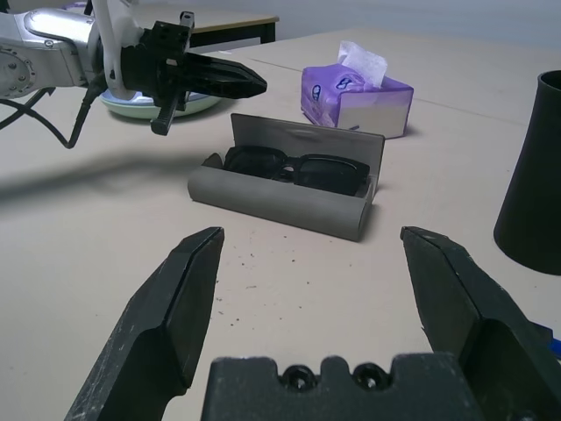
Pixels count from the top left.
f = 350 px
Operator: How far away from the viewer does pixel (316, 52) sit?
Robot: About 86.1 centimeters.
Operator: what is distance between pixel (316, 52) and pixel (30, 342)
Robot: About 84.9 centimeters.
Operator: Find the distance between pixel (358, 268) and the camera.
Robot: About 23.7 centimeters.
Operator: What's the depth to pixel (46, 235)?
Robot: About 26.5 centimeters.
Operator: When you look at this picture and think about how far things are from the camera, which would you say is nearer, pixel (451, 224) or pixel (30, 342)?
Robot: Pixel (30, 342).
Operator: What distance separates pixel (70, 267) from the camera?
Robot: About 23.7 centimeters.
